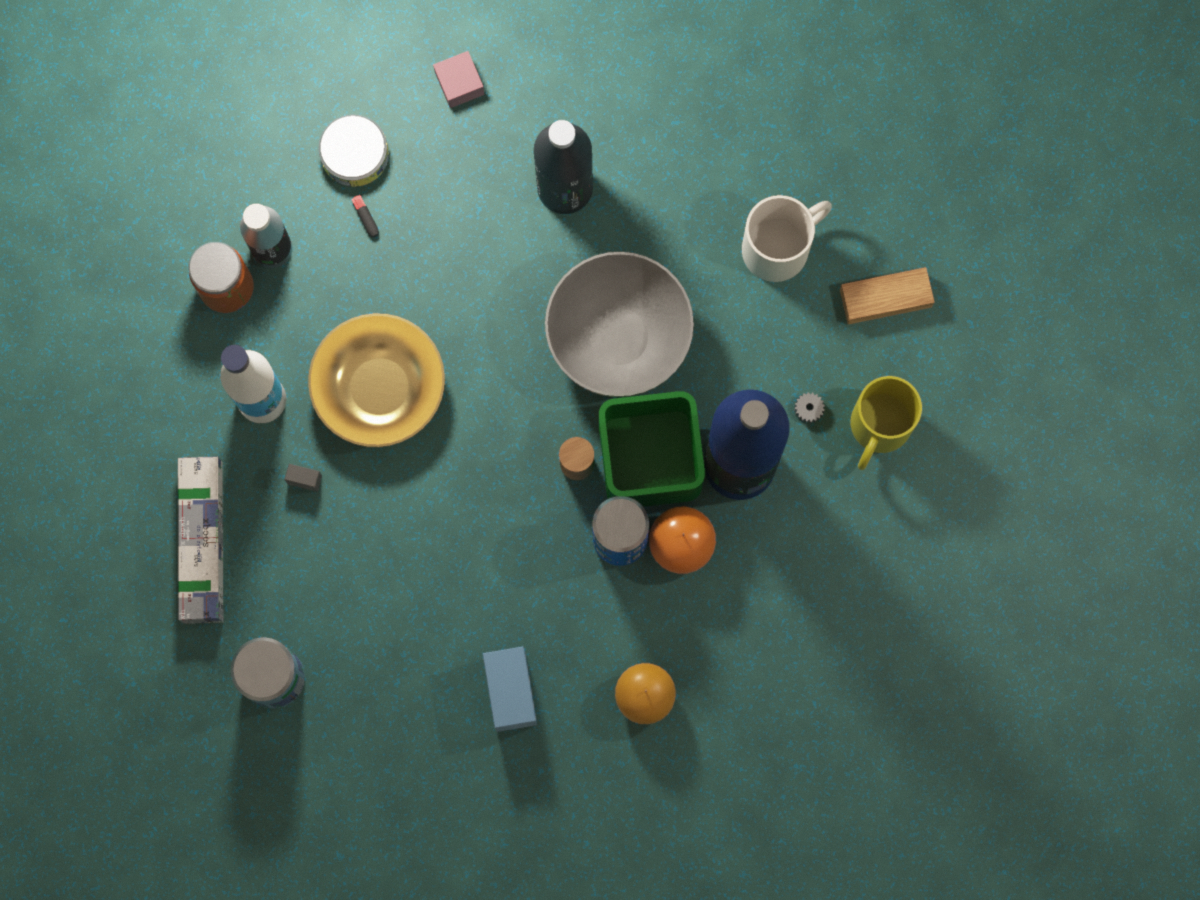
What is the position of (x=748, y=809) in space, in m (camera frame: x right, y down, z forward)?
(0.177, 0.428, 2.948)

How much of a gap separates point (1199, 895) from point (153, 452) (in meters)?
1.365

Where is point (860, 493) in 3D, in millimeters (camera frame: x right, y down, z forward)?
(318, 53, 3019)

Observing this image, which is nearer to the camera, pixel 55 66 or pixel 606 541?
pixel 606 541

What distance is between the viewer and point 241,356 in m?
2.816

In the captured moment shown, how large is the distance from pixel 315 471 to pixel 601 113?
57.9 cm

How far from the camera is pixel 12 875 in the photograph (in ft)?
9.634

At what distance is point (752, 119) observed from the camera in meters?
3.108

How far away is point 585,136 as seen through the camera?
9.632ft

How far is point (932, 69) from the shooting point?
312.0 cm

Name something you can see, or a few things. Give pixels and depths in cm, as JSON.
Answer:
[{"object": "plug", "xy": [366, 217], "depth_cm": 307.1}]

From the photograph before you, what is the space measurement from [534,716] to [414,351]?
0.477 metres

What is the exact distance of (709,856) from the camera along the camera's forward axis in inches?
115.68

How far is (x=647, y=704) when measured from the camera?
114.49 inches

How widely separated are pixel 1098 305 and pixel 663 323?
539mm

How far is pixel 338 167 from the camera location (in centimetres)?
306.1
